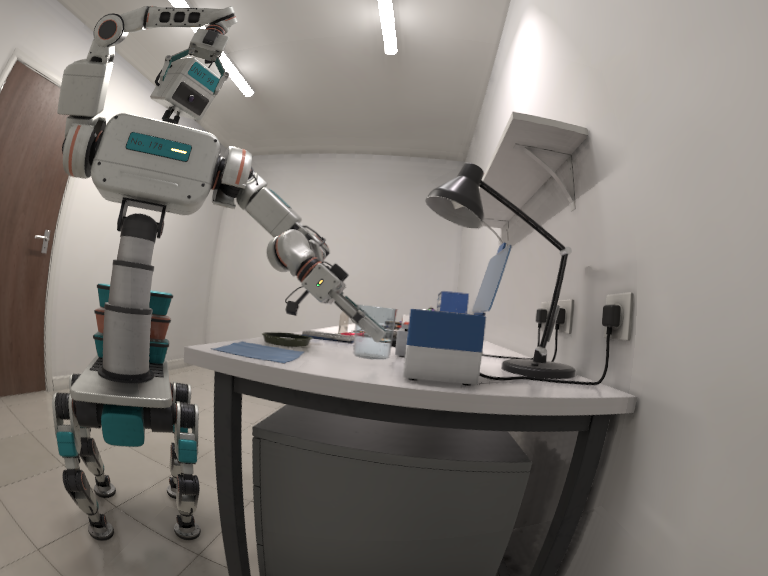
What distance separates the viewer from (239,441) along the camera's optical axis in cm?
51.1

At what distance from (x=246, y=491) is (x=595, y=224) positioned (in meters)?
1.564

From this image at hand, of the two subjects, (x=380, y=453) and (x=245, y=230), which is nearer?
(x=380, y=453)

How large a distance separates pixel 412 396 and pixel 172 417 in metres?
0.765

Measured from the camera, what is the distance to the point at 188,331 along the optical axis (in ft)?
9.755

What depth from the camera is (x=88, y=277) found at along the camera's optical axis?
165.6 centimetres

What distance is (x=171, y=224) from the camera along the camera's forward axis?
100.59 inches

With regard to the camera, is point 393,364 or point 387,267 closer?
point 393,364

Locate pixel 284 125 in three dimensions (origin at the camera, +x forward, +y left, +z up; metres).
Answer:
(2.735, 0.959, 1.566)

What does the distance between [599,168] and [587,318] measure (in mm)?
335

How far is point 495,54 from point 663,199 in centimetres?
181.1

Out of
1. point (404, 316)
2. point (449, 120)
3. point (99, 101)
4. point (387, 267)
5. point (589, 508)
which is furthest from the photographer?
point (387, 267)

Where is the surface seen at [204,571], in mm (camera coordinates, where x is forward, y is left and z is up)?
(589, 539, -851)

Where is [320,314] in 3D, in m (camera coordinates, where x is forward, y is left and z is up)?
(3.179, 0.636, -0.266)

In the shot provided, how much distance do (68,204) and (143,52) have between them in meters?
1.236

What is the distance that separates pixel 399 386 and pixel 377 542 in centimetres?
40.0

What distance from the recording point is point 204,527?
79.8 cm

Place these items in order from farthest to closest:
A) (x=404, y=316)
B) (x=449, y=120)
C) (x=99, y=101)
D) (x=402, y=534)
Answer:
1. (x=449, y=120)
2. (x=404, y=316)
3. (x=99, y=101)
4. (x=402, y=534)

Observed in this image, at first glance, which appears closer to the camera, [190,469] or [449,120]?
[190,469]

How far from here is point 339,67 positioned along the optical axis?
74.40 inches

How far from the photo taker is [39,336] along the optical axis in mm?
1216

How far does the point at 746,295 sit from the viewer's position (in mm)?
195

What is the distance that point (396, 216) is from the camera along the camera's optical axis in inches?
125.38
